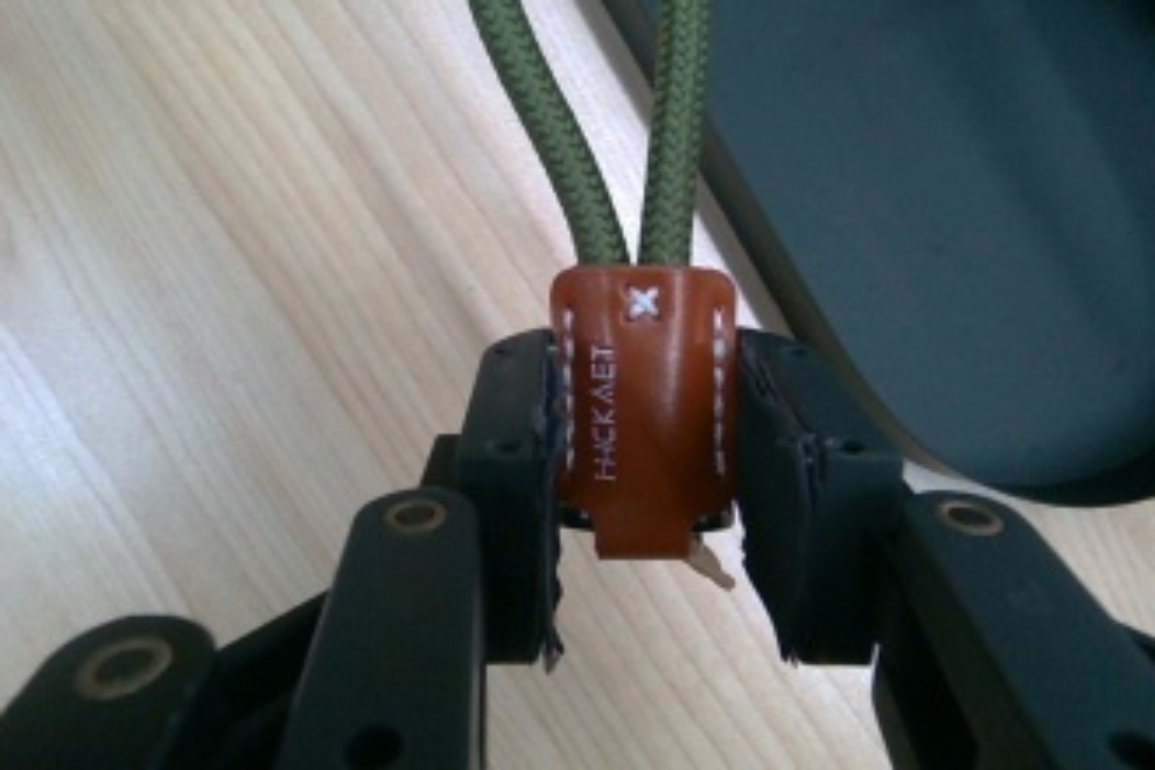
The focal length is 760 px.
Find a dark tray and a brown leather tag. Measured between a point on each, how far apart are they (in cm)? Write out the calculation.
Dark tray: pixel (1016, 152), depth ≈ 23.1 cm
Brown leather tag: pixel (638, 320), depth ≈ 8.2 cm
Gap in the image plane ≈ 13.9 cm
Depth gap = 23.1 − 8.2 = 14.9 cm
Total distance = √(gap in the image plane² + depth gap²) = √(13.9² + 14.9²) = 20.4 cm
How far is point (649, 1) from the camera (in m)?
0.227
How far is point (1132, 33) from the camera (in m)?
0.234
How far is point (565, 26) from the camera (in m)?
0.226
